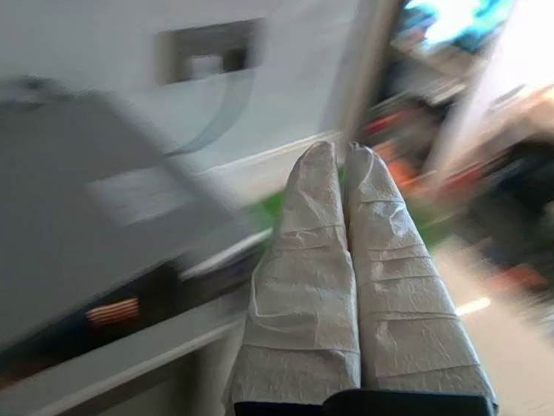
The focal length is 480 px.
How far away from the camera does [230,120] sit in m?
0.835

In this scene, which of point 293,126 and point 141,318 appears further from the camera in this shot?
point 293,126

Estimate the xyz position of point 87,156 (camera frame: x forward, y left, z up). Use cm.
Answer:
(52.1, 20.5, 5.6)

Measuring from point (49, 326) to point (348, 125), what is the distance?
843mm

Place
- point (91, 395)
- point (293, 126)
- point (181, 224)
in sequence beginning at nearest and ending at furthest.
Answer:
point (91, 395), point (181, 224), point (293, 126)

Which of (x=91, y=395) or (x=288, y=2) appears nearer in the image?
(x=91, y=395)

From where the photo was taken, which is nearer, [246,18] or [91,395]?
[91,395]

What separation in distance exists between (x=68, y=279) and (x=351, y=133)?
808 mm

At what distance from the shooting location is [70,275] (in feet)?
1.347

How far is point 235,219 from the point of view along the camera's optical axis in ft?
1.613

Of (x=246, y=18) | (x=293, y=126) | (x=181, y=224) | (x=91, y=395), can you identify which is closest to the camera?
(x=91, y=395)

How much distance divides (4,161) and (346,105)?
0.721 meters

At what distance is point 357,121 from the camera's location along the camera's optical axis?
108.4 centimetres

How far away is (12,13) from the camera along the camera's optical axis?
521 mm

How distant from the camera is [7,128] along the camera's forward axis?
536 millimetres

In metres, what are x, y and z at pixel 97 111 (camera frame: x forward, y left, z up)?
(0.583, 0.217, 0.118)

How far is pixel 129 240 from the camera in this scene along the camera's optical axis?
0.448 metres

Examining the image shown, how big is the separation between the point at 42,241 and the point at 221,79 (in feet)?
1.384

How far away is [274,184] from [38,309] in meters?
0.610

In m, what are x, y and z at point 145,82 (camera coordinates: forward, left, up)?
(0.680, 0.187, 0.179)

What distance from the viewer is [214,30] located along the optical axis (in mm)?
687

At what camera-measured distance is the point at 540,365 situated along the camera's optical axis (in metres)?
0.840

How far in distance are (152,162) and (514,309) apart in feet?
2.470
